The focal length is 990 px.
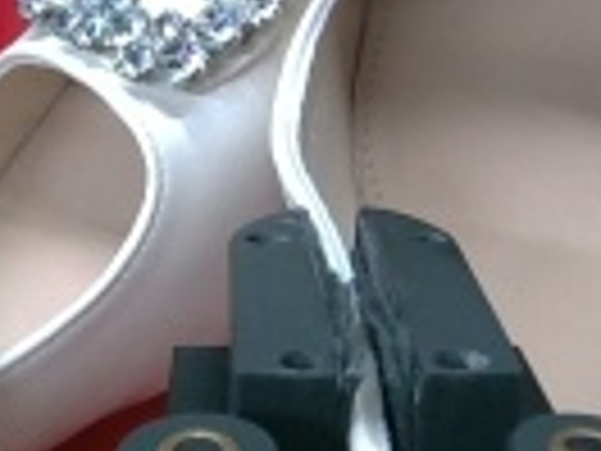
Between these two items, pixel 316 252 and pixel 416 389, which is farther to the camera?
pixel 316 252

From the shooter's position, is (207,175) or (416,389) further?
(207,175)

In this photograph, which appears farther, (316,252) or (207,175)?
(207,175)

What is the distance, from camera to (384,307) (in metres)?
0.09

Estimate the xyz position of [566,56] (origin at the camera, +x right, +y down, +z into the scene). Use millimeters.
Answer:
(44, -28, 167)

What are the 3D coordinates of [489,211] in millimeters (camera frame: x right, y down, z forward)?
(31, -2, 168)

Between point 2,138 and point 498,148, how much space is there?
97mm

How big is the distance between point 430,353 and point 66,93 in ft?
0.42

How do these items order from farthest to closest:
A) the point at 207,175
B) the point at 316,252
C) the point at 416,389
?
the point at 207,175 > the point at 316,252 > the point at 416,389

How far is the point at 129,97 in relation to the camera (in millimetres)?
157

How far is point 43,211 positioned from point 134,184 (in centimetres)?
2.5

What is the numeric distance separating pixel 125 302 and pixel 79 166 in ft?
0.14

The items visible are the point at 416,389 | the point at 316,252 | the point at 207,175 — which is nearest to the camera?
the point at 416,389

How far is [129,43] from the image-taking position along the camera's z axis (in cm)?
15.8

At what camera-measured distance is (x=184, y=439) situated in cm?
7.4

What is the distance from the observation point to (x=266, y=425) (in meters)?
0.08

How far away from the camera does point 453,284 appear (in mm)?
95

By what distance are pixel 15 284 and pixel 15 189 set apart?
2.1 centimetres

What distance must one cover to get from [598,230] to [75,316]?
8.5 centimetres

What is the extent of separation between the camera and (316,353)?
0.08 metres

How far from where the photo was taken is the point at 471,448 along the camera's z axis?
0.267 ft

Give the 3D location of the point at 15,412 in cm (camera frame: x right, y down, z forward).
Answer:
(-4.4, 2.9, 15.1)

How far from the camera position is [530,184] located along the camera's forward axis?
16.7 centimetres
